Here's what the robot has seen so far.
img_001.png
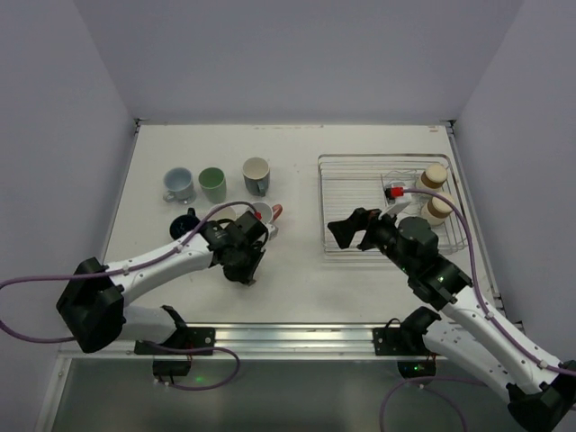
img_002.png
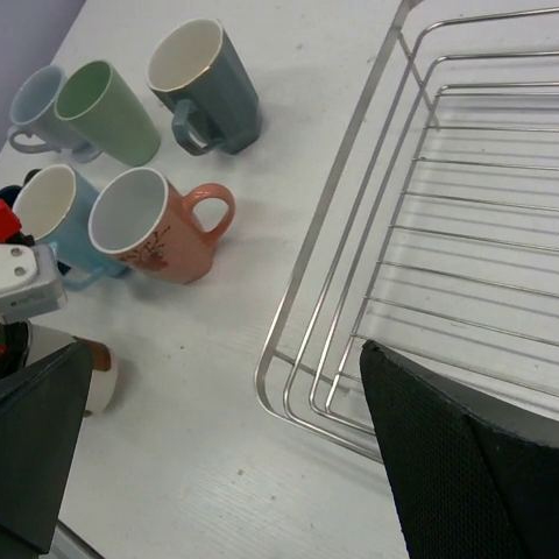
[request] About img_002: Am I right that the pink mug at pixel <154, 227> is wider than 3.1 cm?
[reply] Yep.
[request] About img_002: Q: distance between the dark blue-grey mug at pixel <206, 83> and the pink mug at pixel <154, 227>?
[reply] 13.8 cm.
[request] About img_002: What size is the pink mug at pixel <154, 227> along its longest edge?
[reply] 11.2 cm.
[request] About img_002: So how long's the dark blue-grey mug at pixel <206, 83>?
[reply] 12.7 cm.
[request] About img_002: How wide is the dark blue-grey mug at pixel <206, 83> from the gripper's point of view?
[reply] 7.8 cm.
